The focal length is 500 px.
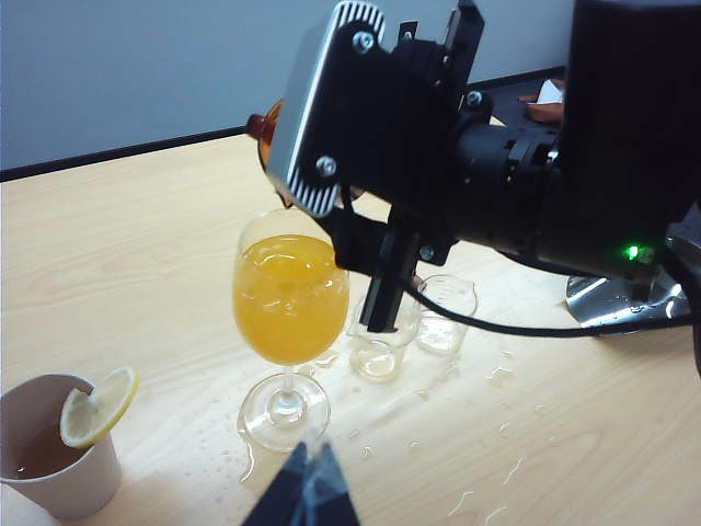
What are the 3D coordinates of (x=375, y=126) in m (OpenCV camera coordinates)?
(0.006, -0.052, 0.189)

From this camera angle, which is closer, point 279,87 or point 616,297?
point 616,297

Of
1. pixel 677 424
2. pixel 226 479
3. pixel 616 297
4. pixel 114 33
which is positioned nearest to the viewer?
pixel 226 479

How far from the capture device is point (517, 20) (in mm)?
2577

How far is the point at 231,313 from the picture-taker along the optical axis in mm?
506

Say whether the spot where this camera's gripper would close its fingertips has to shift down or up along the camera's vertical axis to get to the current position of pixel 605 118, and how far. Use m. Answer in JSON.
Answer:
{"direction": "up", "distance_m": 0.089}

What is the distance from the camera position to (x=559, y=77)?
10.092ft

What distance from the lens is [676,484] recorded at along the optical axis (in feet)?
1.412

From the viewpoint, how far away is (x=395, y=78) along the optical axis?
0.627 ft

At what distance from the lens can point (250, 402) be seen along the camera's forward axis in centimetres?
43.8

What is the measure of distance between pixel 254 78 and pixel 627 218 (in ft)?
6.568

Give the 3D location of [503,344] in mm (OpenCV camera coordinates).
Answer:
(149, 83, 516)

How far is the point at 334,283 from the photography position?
30.4cm

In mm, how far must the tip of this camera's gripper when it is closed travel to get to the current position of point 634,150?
155

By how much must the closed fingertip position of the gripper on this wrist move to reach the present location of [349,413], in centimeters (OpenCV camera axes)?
(0.0, 9.5, 34.7)

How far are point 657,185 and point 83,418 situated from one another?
34.1cm

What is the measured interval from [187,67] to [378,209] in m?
1.476

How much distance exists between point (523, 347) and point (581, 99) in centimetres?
37.6

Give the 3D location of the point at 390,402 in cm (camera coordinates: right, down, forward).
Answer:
(2.8, 12.6, 45.4)

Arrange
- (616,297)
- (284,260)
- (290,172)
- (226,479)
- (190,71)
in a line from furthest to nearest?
(190,71) → (616,297) → (226,479) → (284,260) → (290,172)

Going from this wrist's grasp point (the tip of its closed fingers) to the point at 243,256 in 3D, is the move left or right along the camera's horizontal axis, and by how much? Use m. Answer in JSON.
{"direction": "left", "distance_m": 0.063}

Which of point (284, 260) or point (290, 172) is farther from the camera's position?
point (284, 260)

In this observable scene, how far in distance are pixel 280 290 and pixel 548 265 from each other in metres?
0.147

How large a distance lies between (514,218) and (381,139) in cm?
7.1

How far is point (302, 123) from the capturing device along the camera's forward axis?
0.175m

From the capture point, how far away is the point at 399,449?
0.424m

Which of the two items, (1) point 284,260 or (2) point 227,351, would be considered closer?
(1) point 284,260
